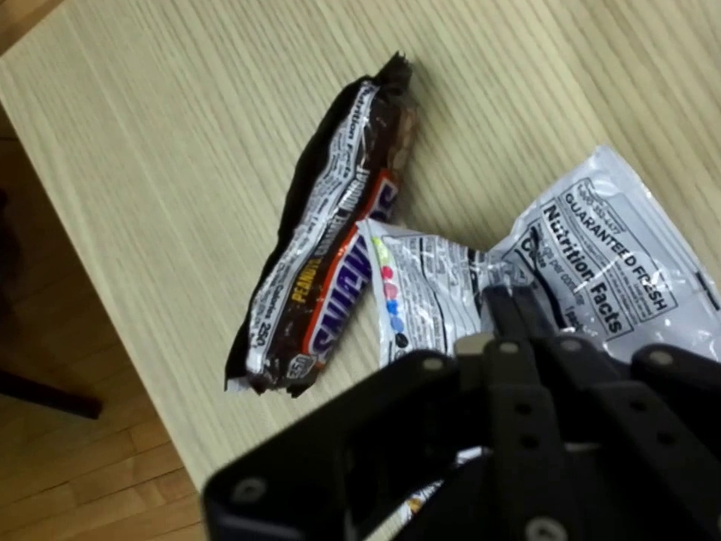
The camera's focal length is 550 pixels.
**Question:** Along the viewing direction, how far away is the white-silver snack bag at pixel <614, 270>? Give it in inches.
**Answer:** 6.2 inches

**Question:** between the spot at <86, 419> and the spot at <395, 216> which is further from camera
**Answer:** The spot at <86, 419>

**Question:** Between the spot at <701, 495> and the spot at <113, 496>, what's the distance? Give it in inches.
**Answer:** 48.9 inches

**Question:** What's the depth to the spot at <570, 200>? Give it in inches.
**Answer:** 6.6 inches

**Question:** Determine whether the spot at <701, 495> is positioned at a distance of less than 5 inches from the camera.
**Answer:** Yes

